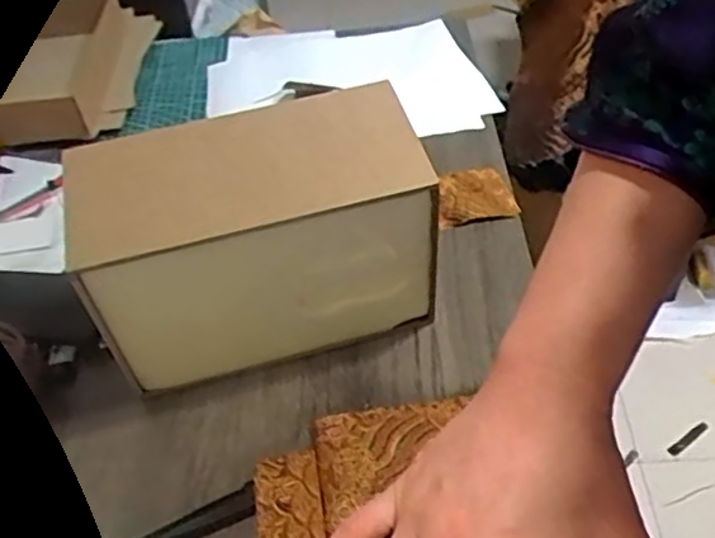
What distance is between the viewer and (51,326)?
0.68 m

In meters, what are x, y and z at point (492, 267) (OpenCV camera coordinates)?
(0.128, -0.002, 0.711)

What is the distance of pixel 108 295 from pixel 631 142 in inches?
14.42

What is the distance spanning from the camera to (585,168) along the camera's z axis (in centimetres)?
36.3

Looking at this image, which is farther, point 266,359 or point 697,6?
point 266,359

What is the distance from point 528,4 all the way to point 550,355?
0.82 meters

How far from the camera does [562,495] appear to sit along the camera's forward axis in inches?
12.04

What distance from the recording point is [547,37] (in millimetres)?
1036

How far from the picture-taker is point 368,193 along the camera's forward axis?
0.52 m

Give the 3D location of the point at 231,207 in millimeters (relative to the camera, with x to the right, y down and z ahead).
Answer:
(-89, -44, 529)

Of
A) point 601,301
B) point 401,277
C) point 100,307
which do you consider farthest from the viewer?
point 401,277

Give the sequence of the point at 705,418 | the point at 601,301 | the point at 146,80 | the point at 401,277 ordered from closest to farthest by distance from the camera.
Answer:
the point at 601,301 → the point at 401,277 → the point at 146,80 → the point at 705,418

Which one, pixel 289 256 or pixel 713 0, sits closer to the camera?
pixel 713 0

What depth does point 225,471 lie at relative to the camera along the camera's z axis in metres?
0.58

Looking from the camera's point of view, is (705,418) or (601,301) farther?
(705,418)

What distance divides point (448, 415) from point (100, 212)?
280 mm

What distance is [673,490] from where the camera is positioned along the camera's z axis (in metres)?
1.29

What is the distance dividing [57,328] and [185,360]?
0.15 m

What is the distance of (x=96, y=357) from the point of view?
0.68m

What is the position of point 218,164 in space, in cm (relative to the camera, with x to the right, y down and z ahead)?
(-10.2, -7.7, 55.1)

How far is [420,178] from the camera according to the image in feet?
1.75

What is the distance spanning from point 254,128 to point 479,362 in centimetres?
26.7

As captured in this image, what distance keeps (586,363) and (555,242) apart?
2.47 inches
